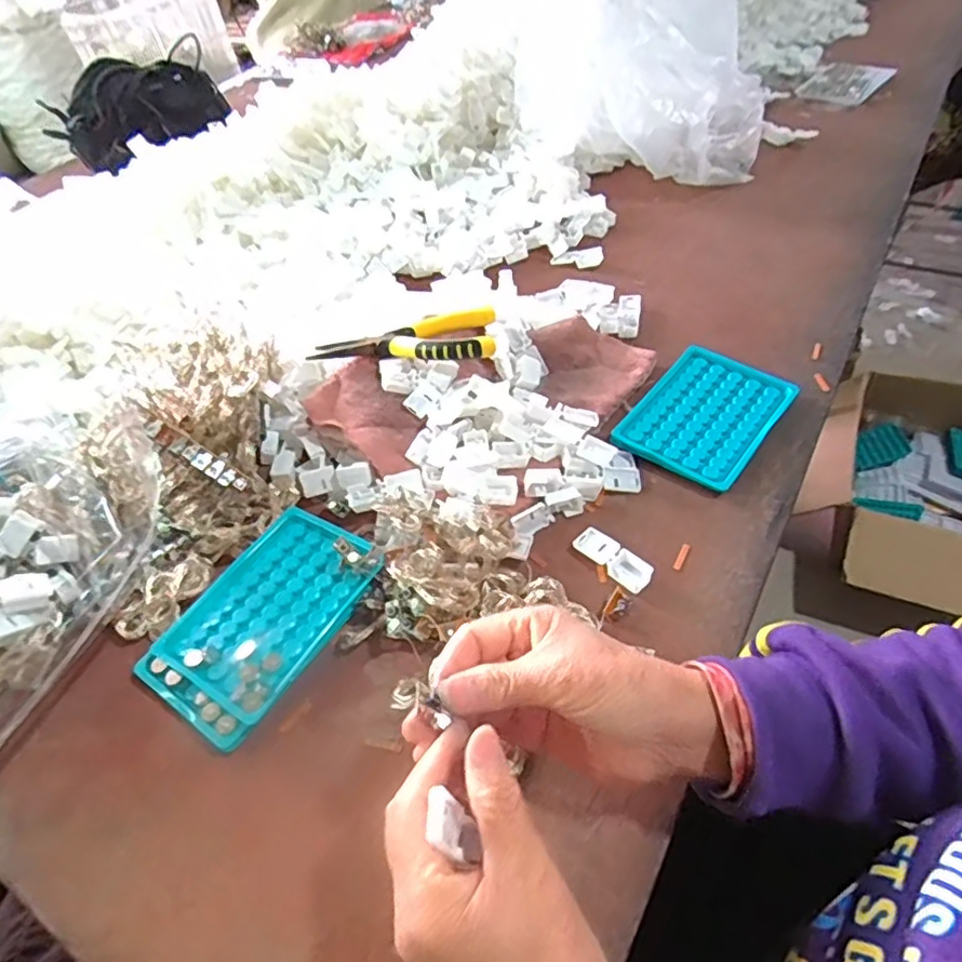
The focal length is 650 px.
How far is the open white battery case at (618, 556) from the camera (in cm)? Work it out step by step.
Edges: (577, 536), (648, 585)
Real size ≈ 5.8 cm
Apparent size = √((648 − 577)² + (585 − 536)²) = 86 px
Depth = focal length × real size / apparent size = 650 × 5.8 / 86 = 43.8 cm
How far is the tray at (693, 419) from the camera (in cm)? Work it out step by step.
Edges: (610, 440), (798, 388)
Real size ≈ 15.3 cm
Apparent size = √((798 − 610)² + (440 − 388)²) = 195 px
Depth = focal length × real size / apparent size = 650 × 15.3 / 195 = 51.0 cm
